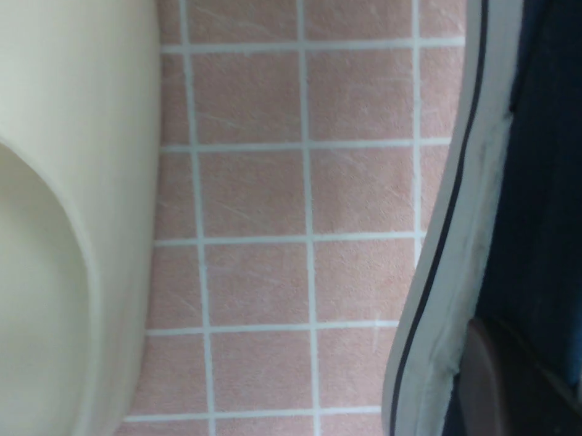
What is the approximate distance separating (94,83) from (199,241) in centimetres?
8.4

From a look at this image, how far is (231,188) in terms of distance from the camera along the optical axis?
0.248m

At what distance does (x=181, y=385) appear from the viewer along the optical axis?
256mm

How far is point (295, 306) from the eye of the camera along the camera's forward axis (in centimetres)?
25.4

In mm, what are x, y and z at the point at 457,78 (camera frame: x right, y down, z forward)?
(71, -60, 244)

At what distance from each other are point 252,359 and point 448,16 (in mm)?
174

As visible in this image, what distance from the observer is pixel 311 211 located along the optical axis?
25.0cm

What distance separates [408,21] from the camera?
24.2 cm

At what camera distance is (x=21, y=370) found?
0.235m

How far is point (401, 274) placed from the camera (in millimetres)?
254

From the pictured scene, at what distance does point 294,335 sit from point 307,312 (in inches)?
0.48

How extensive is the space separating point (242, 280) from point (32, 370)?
0.096m

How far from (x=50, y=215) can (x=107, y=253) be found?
42 mm

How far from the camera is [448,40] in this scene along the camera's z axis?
0.796ft

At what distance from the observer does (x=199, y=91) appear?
243 mm

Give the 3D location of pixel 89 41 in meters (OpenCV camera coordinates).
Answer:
(-0.069, -0.061, 0.194)

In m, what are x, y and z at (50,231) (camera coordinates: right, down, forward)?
(-0.099, 0.006, 0.230)

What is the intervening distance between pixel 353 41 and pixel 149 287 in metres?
0.138
